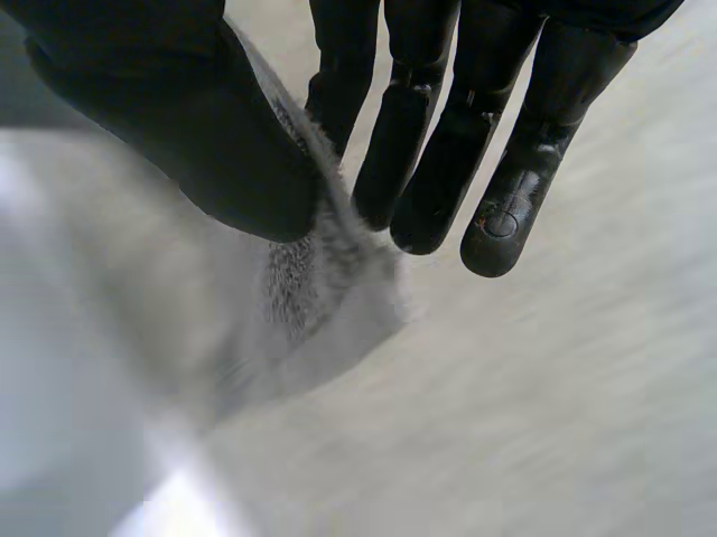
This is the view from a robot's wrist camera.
camera-to-spot at column 492, row 469 distance:
545 millimeters.
the spot at column 452, row 283 depth from viewpoint:
567 millimeters.
the spot at column 411, row 382 depth (from camera):
560 millimeters.
the spot at column 452, row 283 ↔ the spot at column 492, row 469 distance:
236 millimeters.
the spot at column 654, row 258 distance from lens:
564 millimeters.
